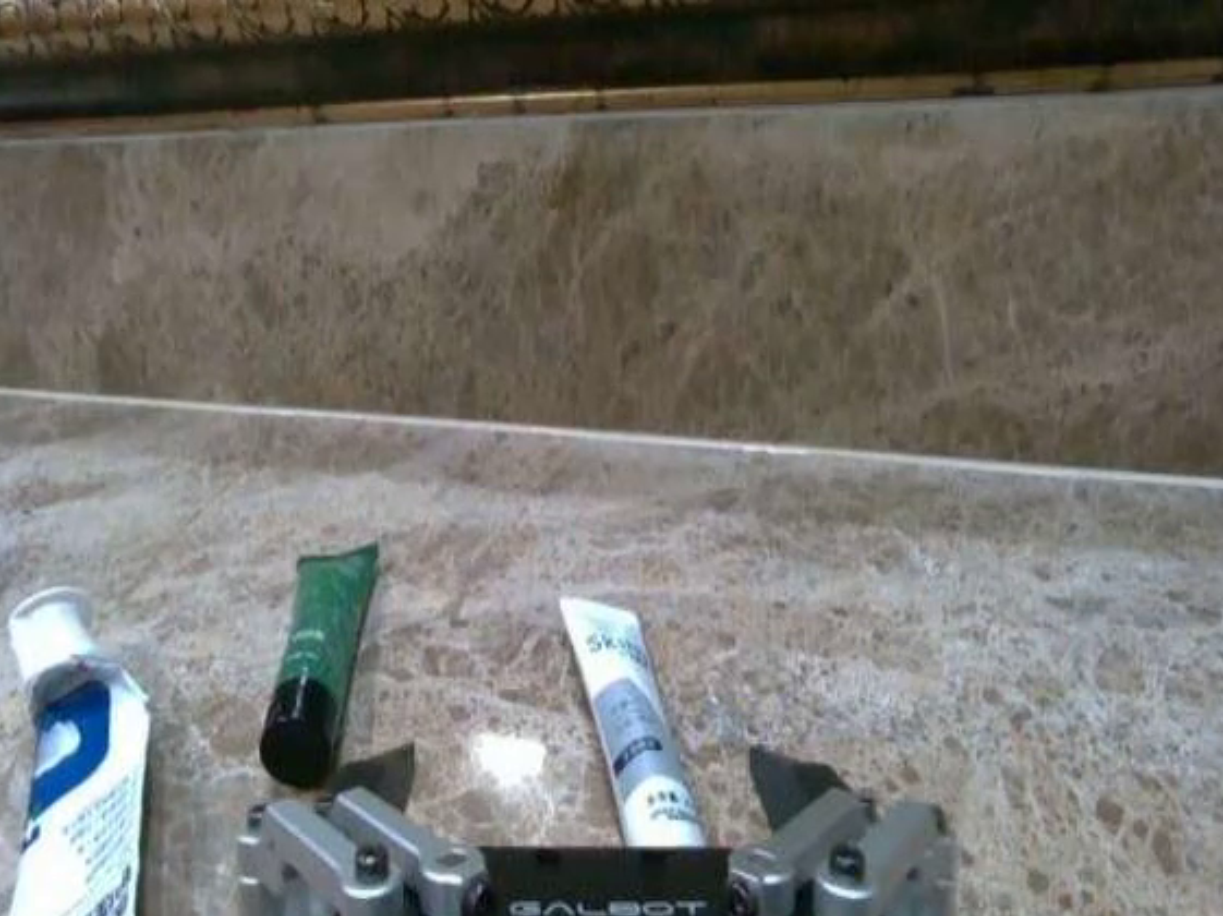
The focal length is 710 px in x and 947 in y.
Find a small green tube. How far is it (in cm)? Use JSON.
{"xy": [306, 718], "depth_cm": 24.1}
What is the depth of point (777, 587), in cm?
29.5
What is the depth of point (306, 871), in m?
0.138
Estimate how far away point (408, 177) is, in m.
0.358
